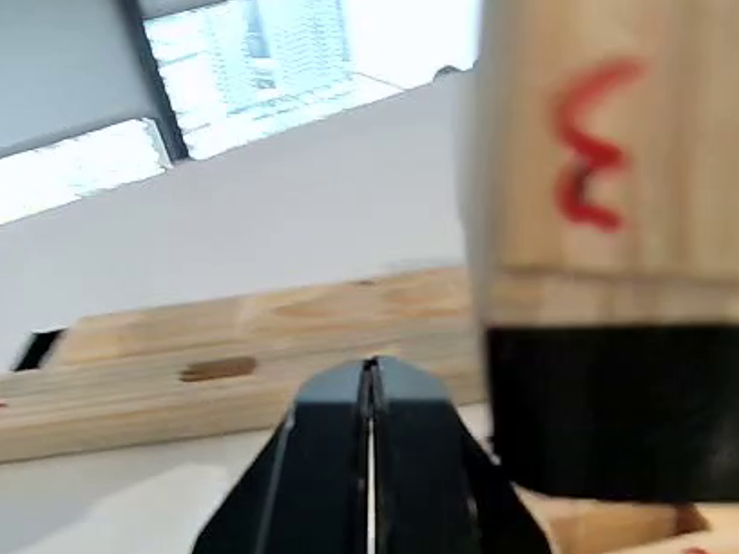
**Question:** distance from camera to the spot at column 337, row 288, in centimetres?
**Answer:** 25.0 centimetres

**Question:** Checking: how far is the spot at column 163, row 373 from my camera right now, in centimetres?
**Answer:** 22.1 centimetres

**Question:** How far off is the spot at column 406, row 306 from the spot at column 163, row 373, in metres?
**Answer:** 0.103 metres

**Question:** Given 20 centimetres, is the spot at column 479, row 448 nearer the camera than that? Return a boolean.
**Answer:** true

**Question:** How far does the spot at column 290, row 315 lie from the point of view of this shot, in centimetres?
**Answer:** 23.8 centimetres

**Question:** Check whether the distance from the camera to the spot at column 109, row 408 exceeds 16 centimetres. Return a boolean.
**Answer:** true

